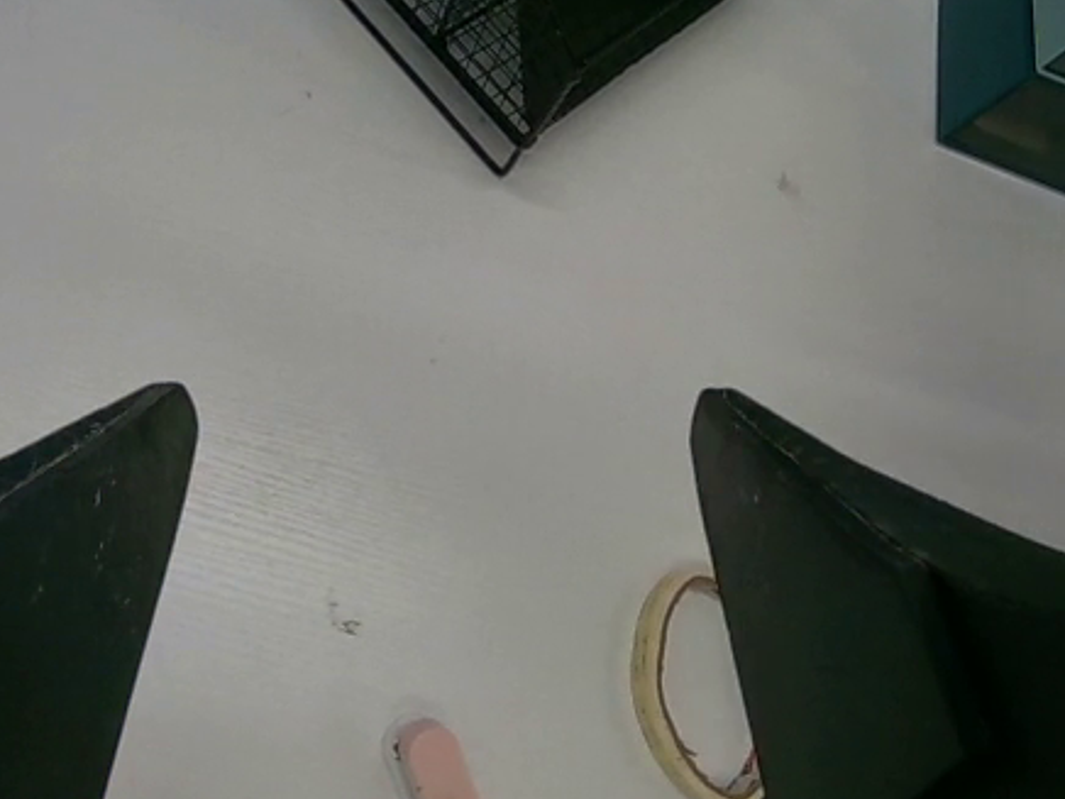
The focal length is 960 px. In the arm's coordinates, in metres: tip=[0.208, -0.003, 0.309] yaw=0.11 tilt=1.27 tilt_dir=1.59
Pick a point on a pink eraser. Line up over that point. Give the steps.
Pink eraser: pixel (443, 797)
Spot straight below the gripper: (279, 572)
Offset right in the image ≈ 0.068 m
Offset up in the image ≈ -0.087 m
Image right, in the arm's axes = (cos(yaw), sin(yaw)) = (cos(0.11), sin(0.11)) = (0.994, 0.110)
Image up, in the arm's axes = (-sin(yaw), cos(yaw)) = (-0.110, 0.994)
Move = offset right × image right + offset up × image up = 0.068 × (0.994, 0.110) + (-0.087) × (-0.110, 0.994) = (0.077, -0.079) m
Goal = tip + move = (0.208, -0.003) + (0.077, -0.079) = (0.285, -0.082) m
Distance to move = √(0.077² + (-0.079)²) = 0.110 m
Already lined up (within 0.02 m)? 0.110 ≥ 0.02, so no
